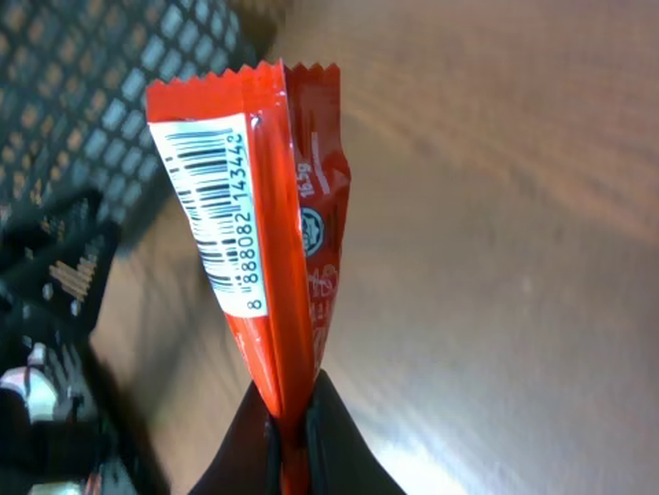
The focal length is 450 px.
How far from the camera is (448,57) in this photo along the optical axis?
370 millimetres

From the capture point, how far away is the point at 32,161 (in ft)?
1.29

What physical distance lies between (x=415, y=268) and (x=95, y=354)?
16.78 inches

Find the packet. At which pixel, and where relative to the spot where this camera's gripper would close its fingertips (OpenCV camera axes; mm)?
[273, 235], offset (1, -36, -21)

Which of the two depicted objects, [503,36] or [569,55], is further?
[503,36]

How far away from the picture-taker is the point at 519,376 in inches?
10.85

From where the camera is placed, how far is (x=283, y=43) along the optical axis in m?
0.50

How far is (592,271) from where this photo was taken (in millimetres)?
272

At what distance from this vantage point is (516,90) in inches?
13.01

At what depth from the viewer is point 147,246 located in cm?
53.5

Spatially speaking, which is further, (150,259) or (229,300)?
(150,259)

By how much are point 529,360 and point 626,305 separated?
5.8 centimetres

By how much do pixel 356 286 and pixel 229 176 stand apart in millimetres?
289

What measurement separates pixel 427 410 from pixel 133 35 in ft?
1.30

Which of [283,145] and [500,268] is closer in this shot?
[283,145]

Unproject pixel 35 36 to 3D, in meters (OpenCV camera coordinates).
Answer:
(-0.241, -0.173, 0.338)

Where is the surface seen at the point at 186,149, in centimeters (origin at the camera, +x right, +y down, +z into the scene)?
(-2.4, -1.6, 7.1)

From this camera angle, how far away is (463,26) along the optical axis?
0.37 metres
